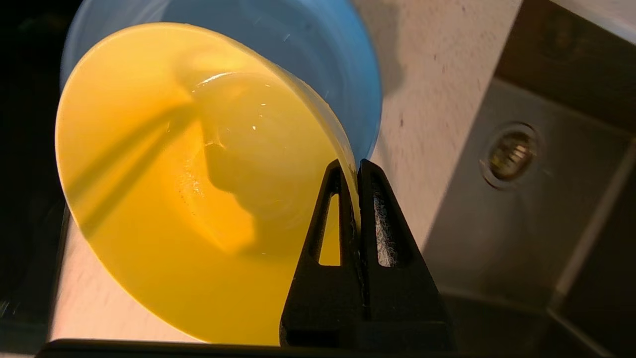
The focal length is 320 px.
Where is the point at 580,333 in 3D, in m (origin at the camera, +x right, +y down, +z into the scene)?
(0.491, 0.280, 0.596)

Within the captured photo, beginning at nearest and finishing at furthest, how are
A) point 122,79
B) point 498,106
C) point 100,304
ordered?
1. point 122,79
2. point 100,304
3. point 498,106

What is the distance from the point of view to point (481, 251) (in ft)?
1.899

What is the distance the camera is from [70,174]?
14.9 cm

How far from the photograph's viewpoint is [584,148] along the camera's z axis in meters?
0.567

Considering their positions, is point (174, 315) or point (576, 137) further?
point (576, 137)

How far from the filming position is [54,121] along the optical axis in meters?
0.205

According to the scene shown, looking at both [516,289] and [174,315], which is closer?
[174,315]

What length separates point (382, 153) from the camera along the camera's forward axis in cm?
26.1

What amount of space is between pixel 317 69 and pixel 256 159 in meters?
0.095

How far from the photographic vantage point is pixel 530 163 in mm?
551

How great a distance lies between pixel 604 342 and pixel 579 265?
134 mm

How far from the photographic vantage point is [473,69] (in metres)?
0.262

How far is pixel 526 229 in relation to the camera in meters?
0.585

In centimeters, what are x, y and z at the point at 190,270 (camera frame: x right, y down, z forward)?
(-7.1, 4.8, 17.9)

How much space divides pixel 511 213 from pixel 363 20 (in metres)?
0.488

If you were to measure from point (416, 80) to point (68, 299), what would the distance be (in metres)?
0.311

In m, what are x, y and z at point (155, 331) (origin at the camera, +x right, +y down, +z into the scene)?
(-0.131, 0.119, 0.257)

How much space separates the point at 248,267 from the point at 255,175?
5.5 cm

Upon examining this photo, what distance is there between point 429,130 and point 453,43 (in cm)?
6.9

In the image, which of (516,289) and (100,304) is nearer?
(100,304)

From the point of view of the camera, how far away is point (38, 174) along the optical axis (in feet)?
0.695

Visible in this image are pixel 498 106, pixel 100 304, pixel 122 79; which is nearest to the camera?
pixel 122 79
